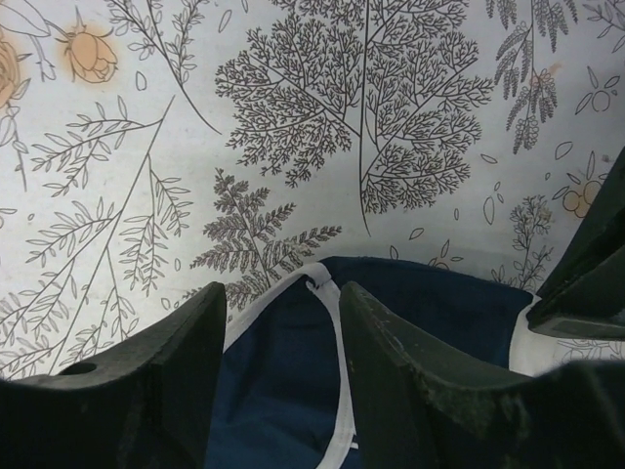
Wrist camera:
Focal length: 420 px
straight-line distance the surface at (x=296, y=197) to the surface at (x=6, y=364) ... 13.6 cm
straight-line distance the surface at (x=421, y=234) to the surface at (x=101, y=169) ... 13.0 cm
straight-line distance the surface at (x=548, y=322) to the surface at (x=185, y=46) ... 16.6 cm
distance from camera to the surface at (x=421, y=234) ... 17.6 cm
the surface at (x=548, y=322) depth ... 15.3 cm
depth at the surface at (x=101, y=169) ... 15.7 cm
camera range to the surface at (x=296, y=197) ... 16.8 cm
depth at the surface at (x=185, y=46) ... 15.6 cm
